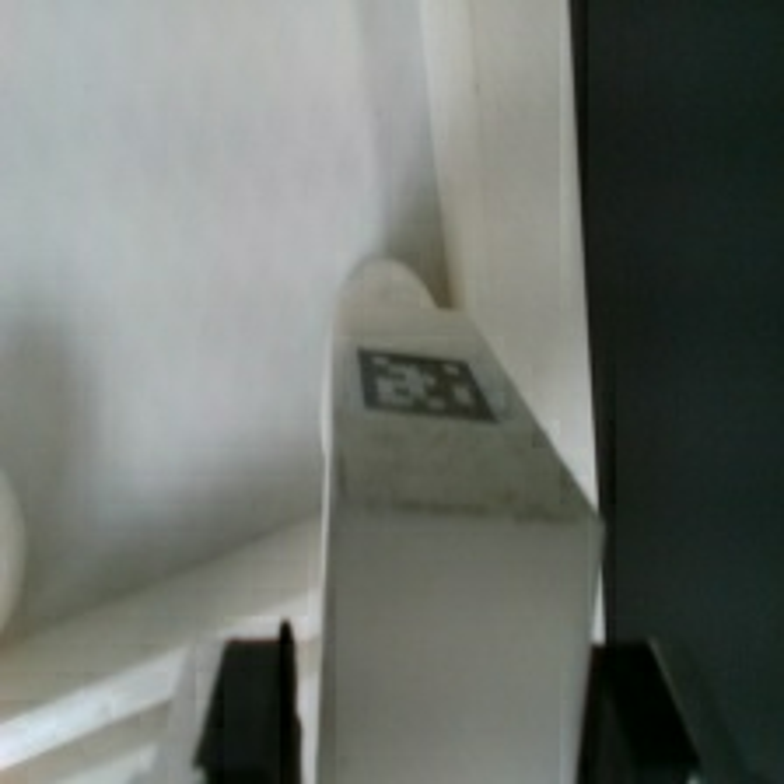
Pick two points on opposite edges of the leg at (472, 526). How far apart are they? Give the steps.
Physical span ≈ 3.1 cm
Endpoints: (331, 522), (600, 531)
Span in the image = sqrt((600 - 331)^2 + (531 - 522)^2) = 269 px
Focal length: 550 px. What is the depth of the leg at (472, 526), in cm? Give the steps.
Distance from the camera = focal length * physical span / span in the image = 550 * 3.1 / 269 = 6.3 cm
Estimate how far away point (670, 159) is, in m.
0.151
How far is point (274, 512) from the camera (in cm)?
15.3
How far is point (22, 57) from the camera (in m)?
0.129
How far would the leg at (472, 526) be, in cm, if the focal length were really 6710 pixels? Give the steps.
Distance from the camera = focal length * physical span / span in the image = 6710 * 3.1 / 269 = 77.3 cm
